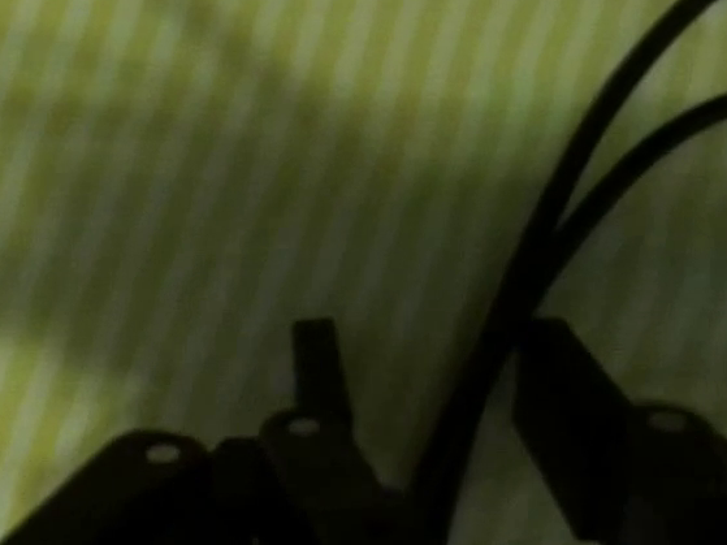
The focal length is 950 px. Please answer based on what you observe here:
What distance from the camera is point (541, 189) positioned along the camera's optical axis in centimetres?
17.2

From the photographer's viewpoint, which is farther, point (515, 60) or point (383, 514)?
point (515, 60)

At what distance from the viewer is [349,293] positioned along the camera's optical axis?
0.167 meters

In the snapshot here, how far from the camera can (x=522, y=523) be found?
0.562 ft

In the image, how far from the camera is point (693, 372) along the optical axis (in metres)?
0.175

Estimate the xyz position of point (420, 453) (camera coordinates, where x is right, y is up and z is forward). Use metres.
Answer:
(0.010, -0.032, 0.169)

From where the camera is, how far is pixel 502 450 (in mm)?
170

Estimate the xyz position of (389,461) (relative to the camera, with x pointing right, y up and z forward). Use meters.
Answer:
(0.004, -0.033, 0.169)

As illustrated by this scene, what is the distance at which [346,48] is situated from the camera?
0.547ft

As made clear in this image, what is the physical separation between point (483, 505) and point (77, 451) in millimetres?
72

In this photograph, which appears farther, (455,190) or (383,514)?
(455,190)

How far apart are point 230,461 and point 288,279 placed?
4.6cm

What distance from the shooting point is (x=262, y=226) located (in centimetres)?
16.5

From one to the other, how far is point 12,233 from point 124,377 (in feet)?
0.104

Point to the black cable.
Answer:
[524, 269]

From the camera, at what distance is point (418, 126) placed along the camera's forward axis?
0.554ft

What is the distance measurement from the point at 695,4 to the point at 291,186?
79mm
